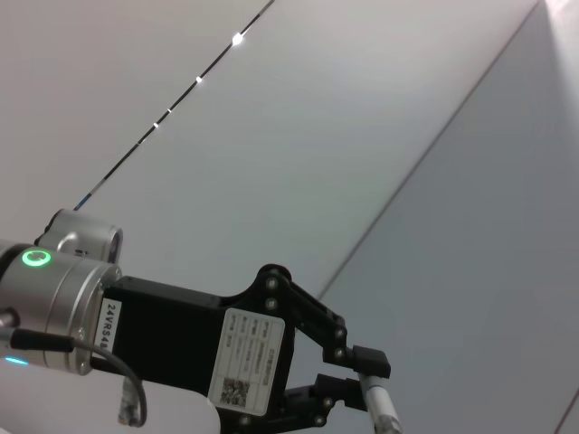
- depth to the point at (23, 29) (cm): 65.7
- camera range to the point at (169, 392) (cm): 74.9
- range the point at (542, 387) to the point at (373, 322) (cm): 24.4
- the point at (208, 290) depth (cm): 77.2
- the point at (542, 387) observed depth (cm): 52.6
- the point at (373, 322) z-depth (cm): 73.0
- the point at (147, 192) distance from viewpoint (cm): 73.4
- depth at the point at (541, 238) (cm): 64.5
